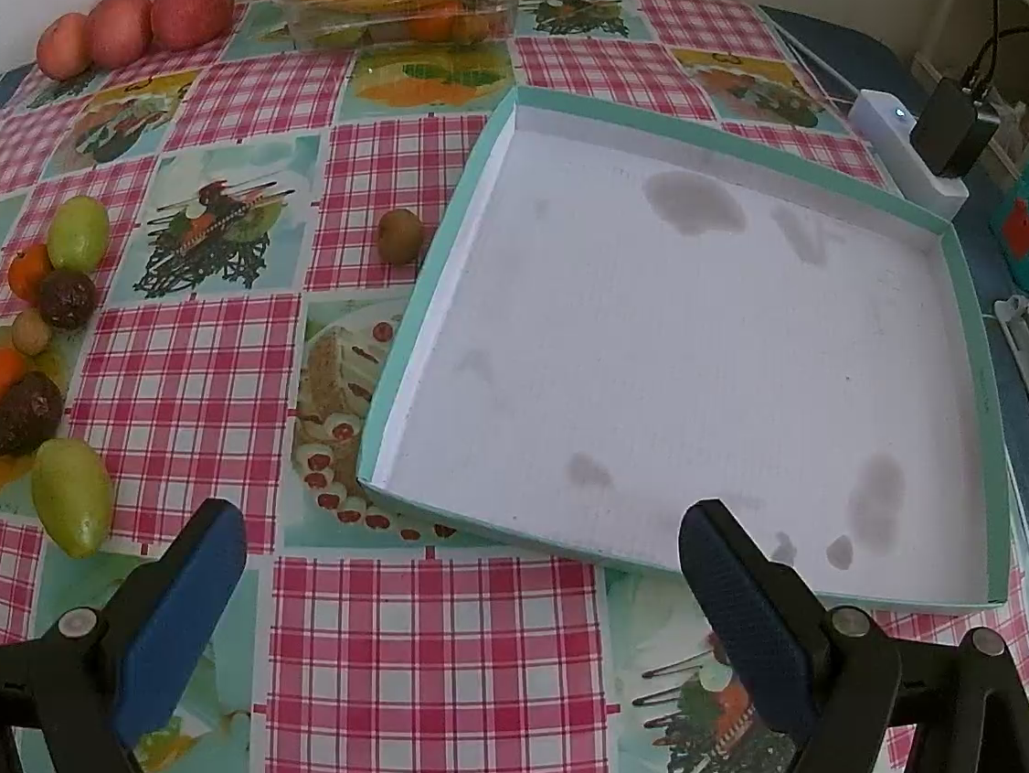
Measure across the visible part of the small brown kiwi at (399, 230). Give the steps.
Physical size ≈ 2.7 cm
Opposite edges: (399, 209), (399, 264)
Size in the image = 264 - 209 = 55 px
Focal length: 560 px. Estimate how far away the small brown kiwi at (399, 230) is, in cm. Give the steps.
Distance from the camera = focal length × physical size / size in the image = 560 × 2.7 / 55 = 27.5 cm
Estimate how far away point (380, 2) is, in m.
0.326
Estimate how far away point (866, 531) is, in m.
0.187
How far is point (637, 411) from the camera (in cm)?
22.2
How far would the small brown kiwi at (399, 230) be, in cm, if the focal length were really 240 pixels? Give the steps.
Distance from the camera = focal length × physical size / size in the image = 240 × 2.7 / 55 = 11.8 cm
